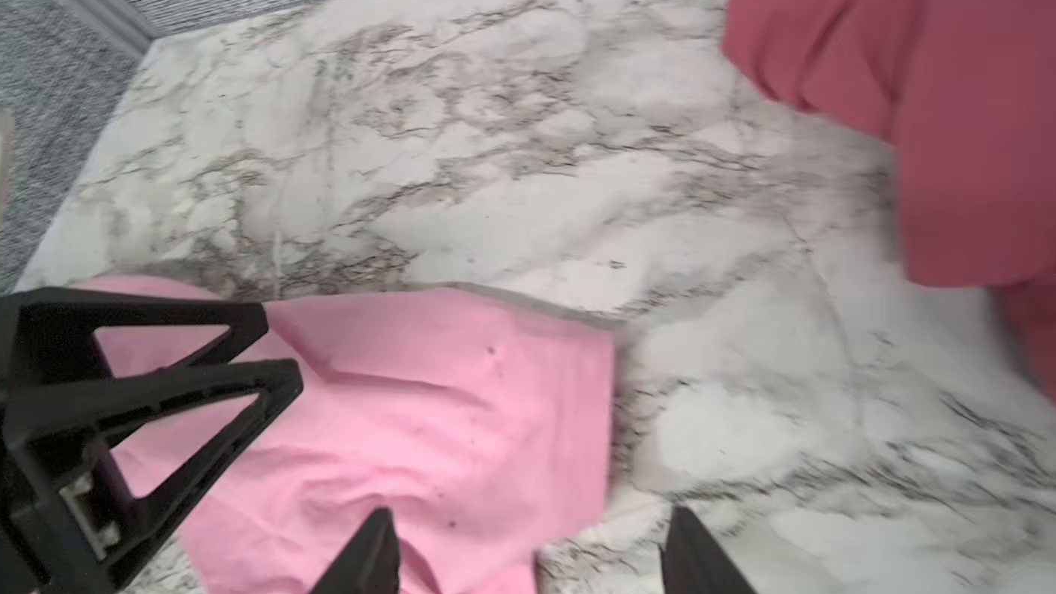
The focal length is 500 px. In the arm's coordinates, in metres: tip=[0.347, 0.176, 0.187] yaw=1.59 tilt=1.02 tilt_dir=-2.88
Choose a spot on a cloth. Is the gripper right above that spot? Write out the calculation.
Cloth: at (1037, 31)
Where the gripper would land: (663, 545)
Offset right in the picture ≈ 0.161 m
Offset up in the picture ≈ 0.143 m
Picture right, in the arm's axes = (cos(yaw), sin(yaw)) = (cos(1.59), sin(1.59)) = (-0.019, 1.000)
Picture up, in the arm's axes = (-sin(yaw), cos(yaw)) = (-1.000, -0.019)
Move = offset right * picture right + offset up * picture up = 0.161 * (-0.019, 1.000) + 0.143 * (-1.000, -0.019) = (-0.146, 0.158) m
Target = tip + move = (0.347, 0.176) + (-0.146, 0.158) = (0.201, 0.334) m
Length of the move = sqrt((-0.146)^2 + 0.158^2) = 0.215 m
Lined up (within 0.02 m)? 0.215 >= 0.02, so no
